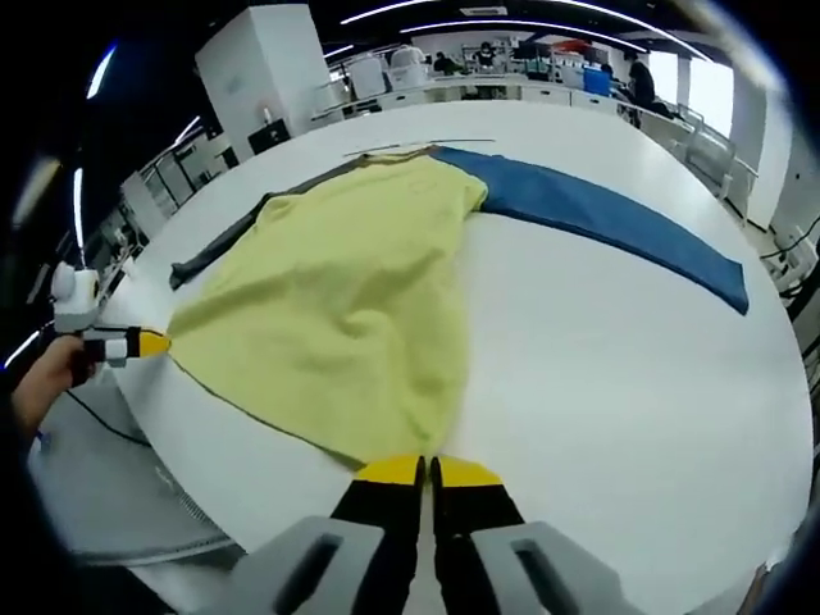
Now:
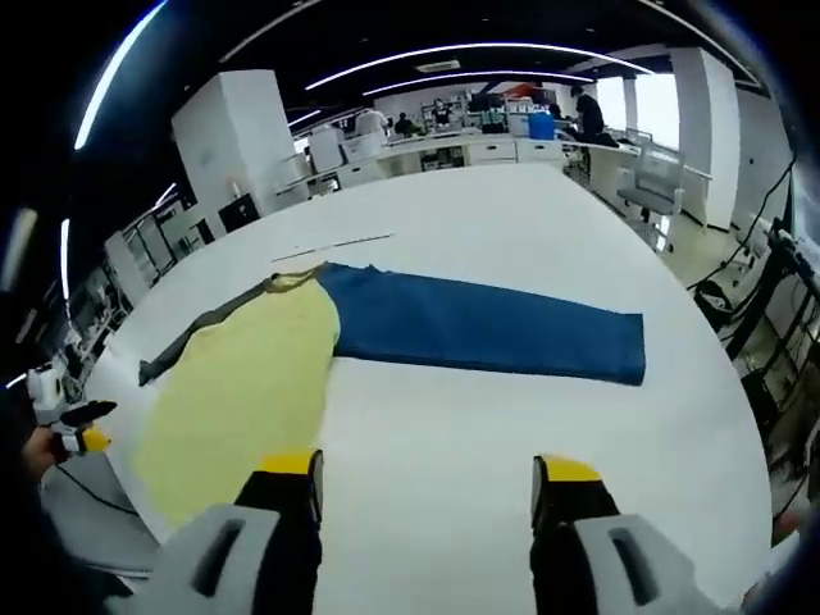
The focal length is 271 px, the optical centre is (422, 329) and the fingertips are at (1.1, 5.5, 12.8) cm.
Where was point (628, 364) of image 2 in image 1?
[737, 295]
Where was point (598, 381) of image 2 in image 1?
[716, 296]
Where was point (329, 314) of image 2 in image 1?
[464, 178]
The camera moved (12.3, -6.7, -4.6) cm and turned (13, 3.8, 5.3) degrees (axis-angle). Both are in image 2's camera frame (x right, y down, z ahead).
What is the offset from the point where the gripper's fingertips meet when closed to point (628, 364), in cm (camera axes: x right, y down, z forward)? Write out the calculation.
Match in image 1: (737, 295)
Lens distortion: too large to triangulate
Estimated depth ≈ 18.3 cm
Right of the camera ≈ 17.8 cm
Down from the camera ≈ 3.0 cm
From the fingertips = (right, down, depth) − fingertips = (17.8, 3.0, 18.3) − (1.1, 5.5, 12.8) = (16.7, -2.5, 5.5) cm
Between the fingers? no
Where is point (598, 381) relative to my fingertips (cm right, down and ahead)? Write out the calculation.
Match in image 1: (716, 296)
Lens distortion: too large to triangulate
Estimated depth ≈ 18.3 cm
Right of the camera ≈ 14.2 cm
Down from the camera ≈ 4.2 cm
From the fingertips = (right, down, depth) − fingertips = (14.2, 4.2, 18.3) − (1.1, 5.5, 12.8) = (13.1, -1.3, 5.5) cm
Between the fingers? no
